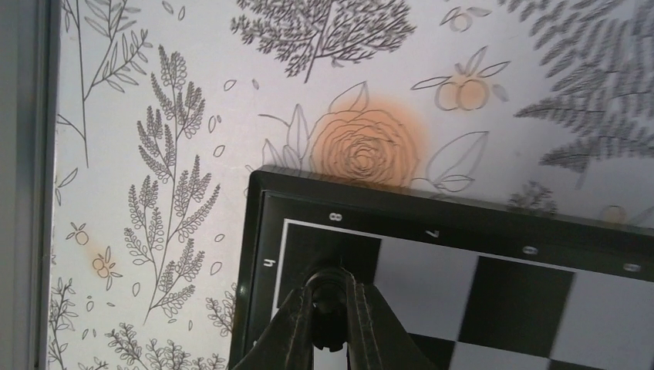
What's the range from the camera to the spot at (610, 279)? Measure in mm.
105 millimeters

What's the range from the camera to the spot at (638, 171)? Measure in mm.
114 millimeters

What's the range from the camera to the spot at (195, 123)? Measure in mm.
124 millimeters

What's the range from the camera to the spot at (483, 260)? Measure in mm.
107 millimeters

What's the range from the camera to the spot at (568, 260)? Measure in mm.
105 millimeters

What's the range from the camera to the spot at (301, 71)? Measure in mm.
118 millimeters

How far does the camera sit from the spot at (513, 296)? Measure in mm.
108 millimeters

Could you work out the distance between the spot at (568, 260) and the spot at (483, 260)? Measure in mm.
26 millimeters

